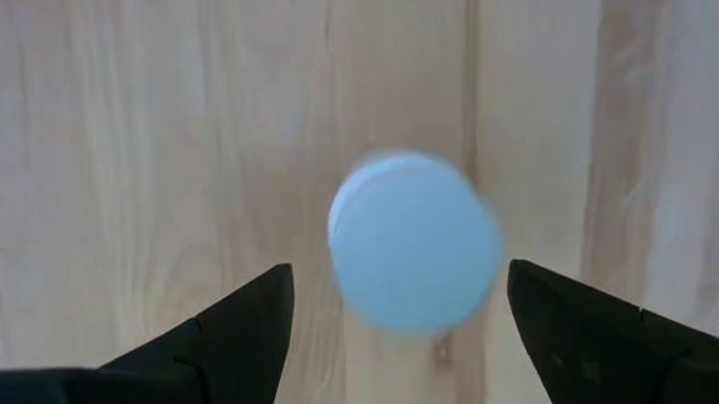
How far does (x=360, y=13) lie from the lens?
148mm

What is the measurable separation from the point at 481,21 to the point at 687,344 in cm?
12.4

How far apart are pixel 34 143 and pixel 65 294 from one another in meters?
0.06

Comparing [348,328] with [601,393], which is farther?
[348,328]

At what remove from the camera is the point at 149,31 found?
0.490 ft

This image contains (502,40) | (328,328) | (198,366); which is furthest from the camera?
(328,328)

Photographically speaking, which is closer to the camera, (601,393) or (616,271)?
(601,393)

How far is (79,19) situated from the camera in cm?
14.9

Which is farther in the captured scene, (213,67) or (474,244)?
(213,67)

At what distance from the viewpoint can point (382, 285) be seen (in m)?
0.09

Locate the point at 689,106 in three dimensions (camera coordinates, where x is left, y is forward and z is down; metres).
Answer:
(-0.126, 0.153, -0.037)

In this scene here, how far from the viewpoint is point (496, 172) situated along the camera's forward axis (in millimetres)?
158

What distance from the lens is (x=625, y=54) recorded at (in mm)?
150

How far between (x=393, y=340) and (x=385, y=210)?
96 mm

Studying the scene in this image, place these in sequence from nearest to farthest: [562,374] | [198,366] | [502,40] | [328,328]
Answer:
[198,366] → [562,374] → [502,40] → [328,328]

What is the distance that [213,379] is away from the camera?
6.1cm

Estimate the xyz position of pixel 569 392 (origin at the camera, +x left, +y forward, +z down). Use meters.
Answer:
(-0.042, 0.081, 0.038)

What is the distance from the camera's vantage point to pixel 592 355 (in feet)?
0.24

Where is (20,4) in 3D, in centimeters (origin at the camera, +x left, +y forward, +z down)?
(12.4, 14.8, -7.2)

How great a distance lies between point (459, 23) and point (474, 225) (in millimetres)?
91

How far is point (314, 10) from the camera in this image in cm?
14.8

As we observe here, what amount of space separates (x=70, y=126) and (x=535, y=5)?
181 mm

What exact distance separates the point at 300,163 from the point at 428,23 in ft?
0.23
